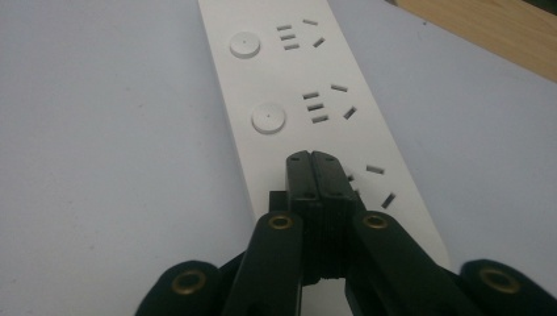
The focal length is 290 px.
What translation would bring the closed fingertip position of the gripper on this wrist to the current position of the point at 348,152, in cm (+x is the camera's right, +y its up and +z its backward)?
(2.1, 0.9, -0.8)

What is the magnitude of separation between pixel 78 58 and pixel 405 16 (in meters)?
0.213

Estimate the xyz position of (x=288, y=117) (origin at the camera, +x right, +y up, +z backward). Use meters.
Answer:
(0.004, 0.017, -0.125)

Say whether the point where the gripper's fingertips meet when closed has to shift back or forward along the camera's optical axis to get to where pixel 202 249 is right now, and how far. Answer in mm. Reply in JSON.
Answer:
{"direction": "forward", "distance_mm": 21}

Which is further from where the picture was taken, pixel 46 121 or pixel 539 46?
pixel 539 46

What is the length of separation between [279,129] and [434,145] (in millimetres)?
96

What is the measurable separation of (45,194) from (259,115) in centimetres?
11.3

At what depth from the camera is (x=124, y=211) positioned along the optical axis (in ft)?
0.452

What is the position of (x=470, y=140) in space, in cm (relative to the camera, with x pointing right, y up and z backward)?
(11.1, 1.0, -16.3)

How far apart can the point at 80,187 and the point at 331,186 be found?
0.129 meters

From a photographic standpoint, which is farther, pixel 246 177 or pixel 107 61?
pixel 107 61

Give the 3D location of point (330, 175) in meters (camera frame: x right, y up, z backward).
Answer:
(0.015, -0.005, -0.082)

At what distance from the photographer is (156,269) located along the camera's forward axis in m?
0.129

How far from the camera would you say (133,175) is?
145 mm

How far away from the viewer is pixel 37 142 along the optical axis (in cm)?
14.8

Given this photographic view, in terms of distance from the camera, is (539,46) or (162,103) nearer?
(162,103)

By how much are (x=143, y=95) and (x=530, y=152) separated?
223 millimetres

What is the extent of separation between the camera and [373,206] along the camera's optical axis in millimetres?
111

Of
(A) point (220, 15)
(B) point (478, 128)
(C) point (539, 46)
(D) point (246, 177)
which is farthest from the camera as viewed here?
(C) point (539, 46)

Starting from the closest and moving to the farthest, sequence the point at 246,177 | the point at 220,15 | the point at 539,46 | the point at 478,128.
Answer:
the point at 246,177 → the point at 220,15 → the point at 478,128 → the point at 539,46

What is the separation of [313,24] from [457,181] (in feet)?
0.372

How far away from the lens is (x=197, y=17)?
186 millimetres

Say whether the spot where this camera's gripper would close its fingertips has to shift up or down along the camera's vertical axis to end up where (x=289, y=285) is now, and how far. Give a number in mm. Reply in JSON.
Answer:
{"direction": "down", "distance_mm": 17}

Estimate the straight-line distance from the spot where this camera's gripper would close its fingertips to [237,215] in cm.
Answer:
4.6

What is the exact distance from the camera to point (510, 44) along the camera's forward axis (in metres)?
0.216

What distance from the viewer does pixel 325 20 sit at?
0.148 m

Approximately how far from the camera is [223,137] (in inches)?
6.10
